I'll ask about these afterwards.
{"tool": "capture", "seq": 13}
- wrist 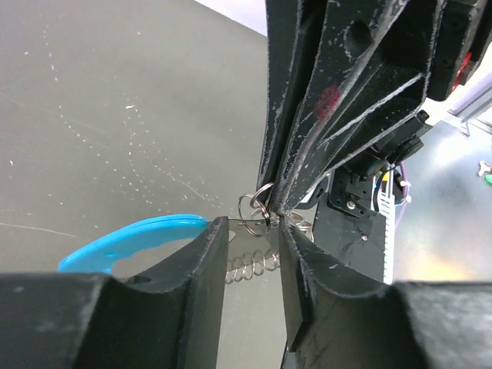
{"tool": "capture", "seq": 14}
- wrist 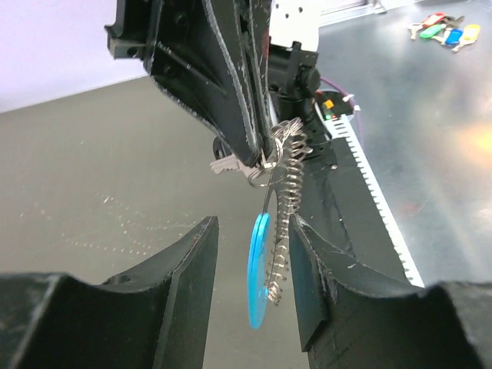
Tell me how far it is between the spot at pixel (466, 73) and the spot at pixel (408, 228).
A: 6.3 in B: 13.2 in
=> B
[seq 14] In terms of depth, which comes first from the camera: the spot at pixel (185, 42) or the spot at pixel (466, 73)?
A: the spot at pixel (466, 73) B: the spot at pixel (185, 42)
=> B
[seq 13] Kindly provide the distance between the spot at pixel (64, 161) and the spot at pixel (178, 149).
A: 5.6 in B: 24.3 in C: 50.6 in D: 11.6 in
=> A
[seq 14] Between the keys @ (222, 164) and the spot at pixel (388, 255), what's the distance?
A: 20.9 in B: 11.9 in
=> B
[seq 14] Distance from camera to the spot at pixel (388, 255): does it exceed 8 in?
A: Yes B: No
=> A
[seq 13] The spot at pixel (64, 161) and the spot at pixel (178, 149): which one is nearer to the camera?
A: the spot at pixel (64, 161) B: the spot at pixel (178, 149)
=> A
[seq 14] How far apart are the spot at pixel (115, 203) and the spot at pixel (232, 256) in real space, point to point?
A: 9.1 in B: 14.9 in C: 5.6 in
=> A
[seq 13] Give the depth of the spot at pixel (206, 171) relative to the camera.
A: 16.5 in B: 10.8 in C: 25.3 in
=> A
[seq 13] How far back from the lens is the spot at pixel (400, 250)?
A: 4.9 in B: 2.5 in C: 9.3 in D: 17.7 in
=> D
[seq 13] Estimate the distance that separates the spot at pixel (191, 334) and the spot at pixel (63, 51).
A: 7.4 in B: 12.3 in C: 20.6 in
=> C
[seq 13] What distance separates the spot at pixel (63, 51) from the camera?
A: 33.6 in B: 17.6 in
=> B
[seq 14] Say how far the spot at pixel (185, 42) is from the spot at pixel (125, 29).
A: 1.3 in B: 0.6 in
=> A
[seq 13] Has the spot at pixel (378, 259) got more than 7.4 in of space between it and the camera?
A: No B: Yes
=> B
